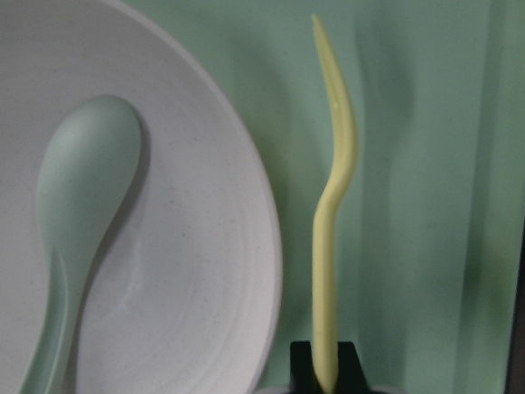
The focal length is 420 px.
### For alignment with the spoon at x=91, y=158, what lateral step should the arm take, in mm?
89 mm to the left

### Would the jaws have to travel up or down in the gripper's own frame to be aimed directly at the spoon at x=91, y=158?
Up

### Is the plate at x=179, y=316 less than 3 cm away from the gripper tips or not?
Nope

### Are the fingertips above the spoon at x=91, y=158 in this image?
Nope

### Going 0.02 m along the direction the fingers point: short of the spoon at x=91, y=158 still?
Nope

